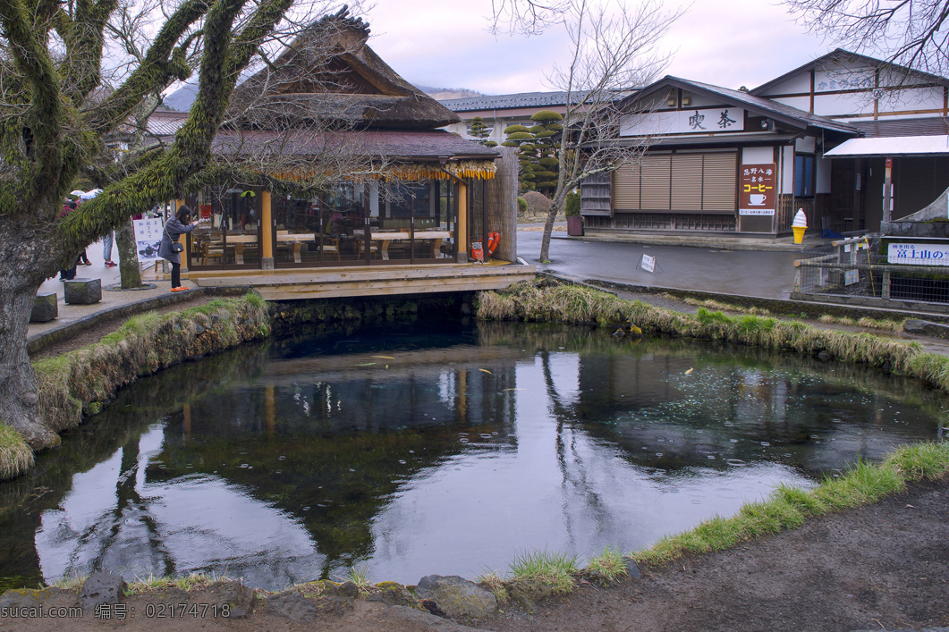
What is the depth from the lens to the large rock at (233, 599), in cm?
402.3
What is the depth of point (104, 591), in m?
4.023
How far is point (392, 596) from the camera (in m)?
4.180
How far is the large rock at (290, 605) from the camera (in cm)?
396.7
